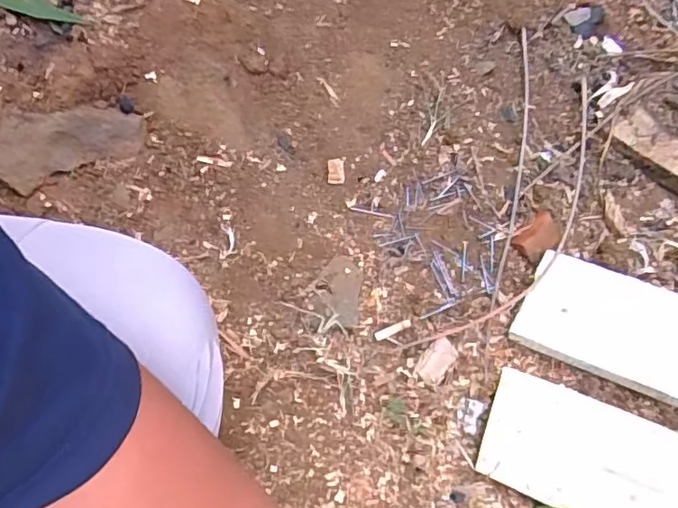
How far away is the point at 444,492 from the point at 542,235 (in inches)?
9.75

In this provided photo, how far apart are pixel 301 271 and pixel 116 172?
0.184 metres

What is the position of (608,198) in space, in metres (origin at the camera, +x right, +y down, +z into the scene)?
(0.271, -0.056, 0.577)

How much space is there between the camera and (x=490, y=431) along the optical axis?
0.461 metres

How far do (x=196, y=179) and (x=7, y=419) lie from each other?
1.164 ft

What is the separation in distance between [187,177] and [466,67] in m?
0.312

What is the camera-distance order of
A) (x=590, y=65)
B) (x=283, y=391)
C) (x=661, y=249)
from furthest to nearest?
1. (x=590, y=65)
2. (x=661, y=249)
3. (x=283, y=391)

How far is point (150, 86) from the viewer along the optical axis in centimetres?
50.8

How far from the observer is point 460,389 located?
1.579ft

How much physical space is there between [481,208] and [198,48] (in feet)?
1.013

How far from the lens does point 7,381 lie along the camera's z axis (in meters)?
0.174

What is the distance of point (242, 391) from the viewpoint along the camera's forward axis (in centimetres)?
45.5

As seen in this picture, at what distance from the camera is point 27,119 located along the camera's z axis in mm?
465

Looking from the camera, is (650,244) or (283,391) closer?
(283,391)

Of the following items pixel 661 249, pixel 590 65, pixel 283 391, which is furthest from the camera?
pixel 590 65

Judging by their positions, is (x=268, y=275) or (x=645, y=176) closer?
(x=268, y=275)

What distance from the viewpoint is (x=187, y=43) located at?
1.702 feet

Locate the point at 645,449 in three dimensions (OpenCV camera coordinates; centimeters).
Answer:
(23.2, 14.8, 43.4)

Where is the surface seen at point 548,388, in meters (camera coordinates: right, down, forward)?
(0.172, 0.111, 0.469)

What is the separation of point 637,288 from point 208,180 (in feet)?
1.290

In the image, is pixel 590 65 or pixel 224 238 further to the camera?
pixel 590 65

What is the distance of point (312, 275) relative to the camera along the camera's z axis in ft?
1.627

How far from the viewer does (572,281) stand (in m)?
0.508
